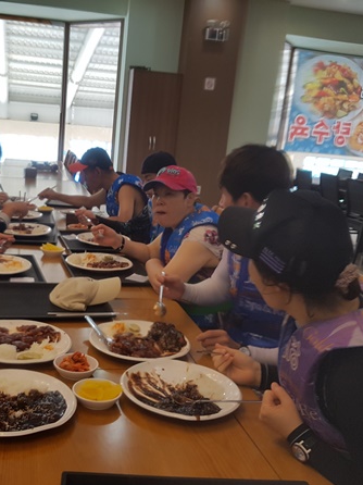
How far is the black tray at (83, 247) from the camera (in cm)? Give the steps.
Edge pixels: (61, 234), (110, 253)
True size ≈ 24.6 cm
Size in pixels = √((110 − 61)² + (253 − 234)²) = 53 px
Focal length ≈ 520 px
Distance = focal length × true size ÷ size in pixels = 520 × 24.6 ÷ 53 = 241.4 cm
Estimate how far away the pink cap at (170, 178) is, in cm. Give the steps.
Edge pixels: (144, 184), (197, 188)
True size ≈ 22.2 cm
Size in pixels = √((197 − 144)² + (188 − 184)²) = 53 px
Distance = focal length × true size ÷ size in pixels = 520 × 22.2 ÷ 53 = 217.8 cm
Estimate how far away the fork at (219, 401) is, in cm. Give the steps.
Edge pixels: (177, 402), (261, 400)
True size ≈ 16.8 cm
Size in pixels = √((261 − 177)² + (402 − 400)²) = 84 px
Distance = focal length × true size ÷ size in pixels = 520 × 16.8 ÷ 84 = 104.0 cm
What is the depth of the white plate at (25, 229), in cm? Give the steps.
Edge pixels: (5, 230), (51, 229)
True size ≈ 23.1 cm
Size in pixels = √((51 − 5)² + (230 − 229)²) = 46 px
Distance = focal length × true size ÷ size in pixels = 520 × 23.1 ÷ 46 = 261.1 cm
